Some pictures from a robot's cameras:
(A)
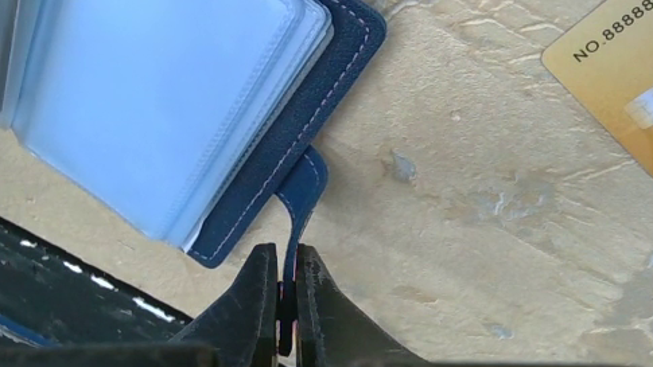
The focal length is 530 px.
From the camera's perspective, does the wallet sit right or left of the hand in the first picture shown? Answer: Left.
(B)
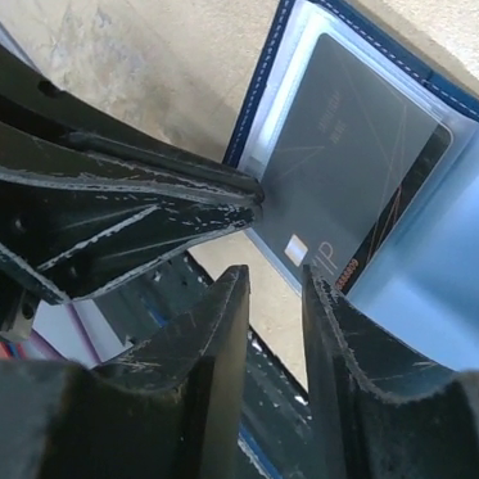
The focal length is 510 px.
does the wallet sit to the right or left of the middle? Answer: Right.
